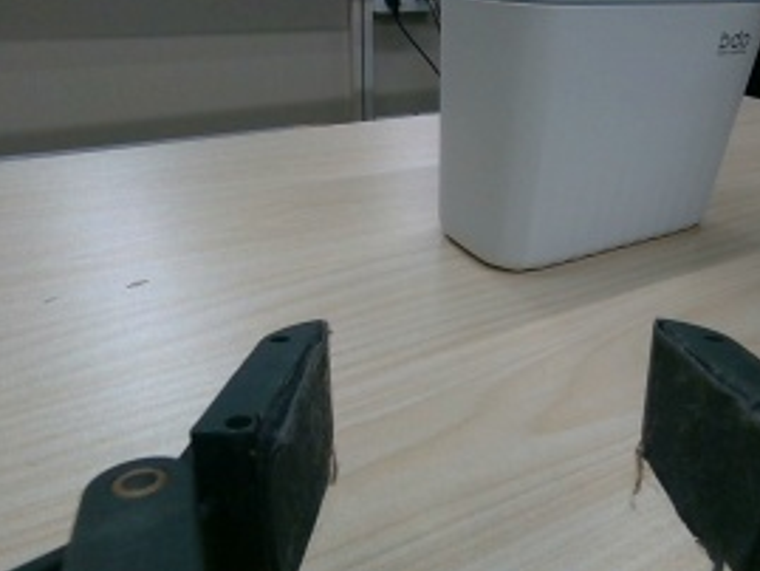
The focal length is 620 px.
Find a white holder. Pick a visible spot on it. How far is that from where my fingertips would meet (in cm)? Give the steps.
Where the fingertips would meet: pixel (493, 360), depth: about 11.4 cm
White holder: pixel (591, 114), depth: about 24.8 cm
Ahead = object depth - fingertip depth = 24.8 - 11.4 = 13.4 cm
Right of the fingertips: about 5.1 cm
Down from the fingertips: about -9.1 cm
Total distance = sqrt(ahead^2 + right^2 + down^2) = sqrt(13.4^2 + 5.1^2 + (-9.1)^2) = 17.0 cm
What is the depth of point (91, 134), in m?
1.313
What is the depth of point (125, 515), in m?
0.061
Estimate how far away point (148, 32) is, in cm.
127.8
